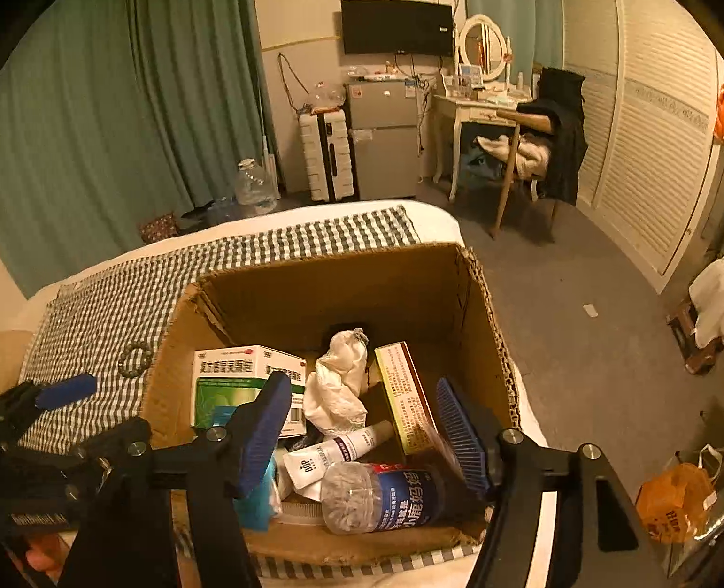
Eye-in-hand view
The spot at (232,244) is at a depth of 53.7 cm.
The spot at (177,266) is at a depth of 52.0 cm.
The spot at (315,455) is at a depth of 22.0 cm.
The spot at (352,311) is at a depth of 30.5 cm.
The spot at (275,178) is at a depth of 196.2 cm.
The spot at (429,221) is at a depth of 53.2 cm.
